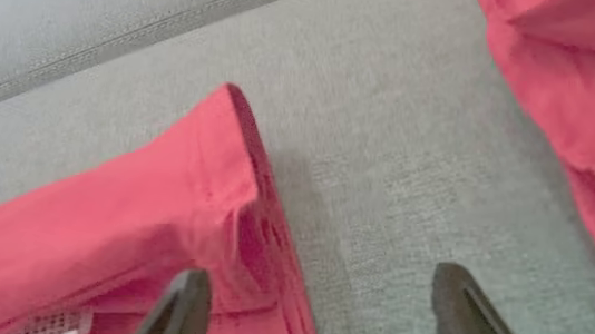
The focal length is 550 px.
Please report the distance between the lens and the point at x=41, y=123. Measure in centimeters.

Estimated at 28.2 cm.

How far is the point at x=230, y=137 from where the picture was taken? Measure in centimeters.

It's roughly 15.8 cm from the lens.

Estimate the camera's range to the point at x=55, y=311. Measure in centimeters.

Depth: 14.3 cm.

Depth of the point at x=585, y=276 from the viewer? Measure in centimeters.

12.4 cm.

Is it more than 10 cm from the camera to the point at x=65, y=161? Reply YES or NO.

YES

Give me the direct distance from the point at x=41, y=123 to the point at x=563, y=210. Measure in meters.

Just about 0.244 m.

